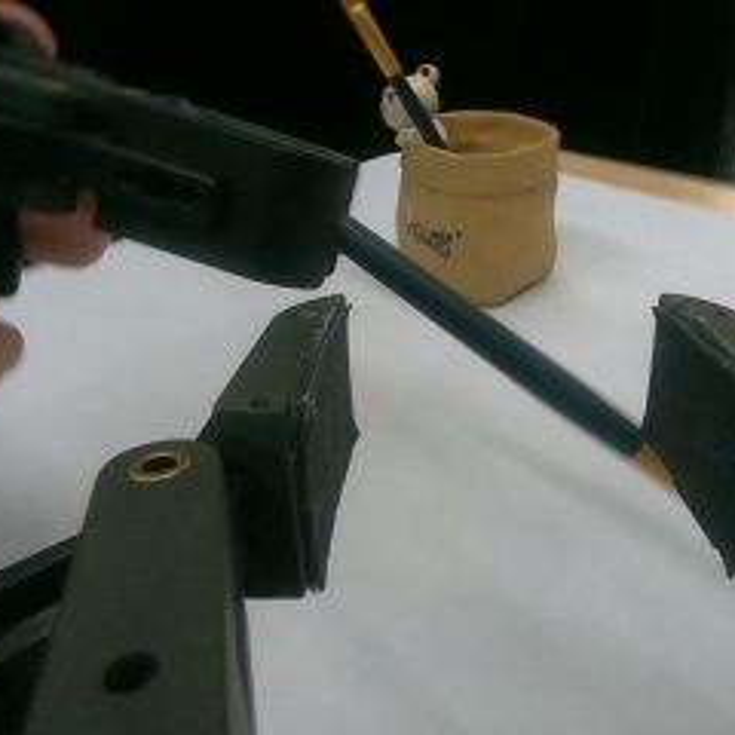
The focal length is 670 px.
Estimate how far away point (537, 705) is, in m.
0.163
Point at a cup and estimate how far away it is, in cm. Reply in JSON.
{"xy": [476, 191], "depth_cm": 29.9}
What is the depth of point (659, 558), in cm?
19.9
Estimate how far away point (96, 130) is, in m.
0.102
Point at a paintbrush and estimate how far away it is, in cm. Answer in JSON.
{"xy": [399, 87], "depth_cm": 29.2}
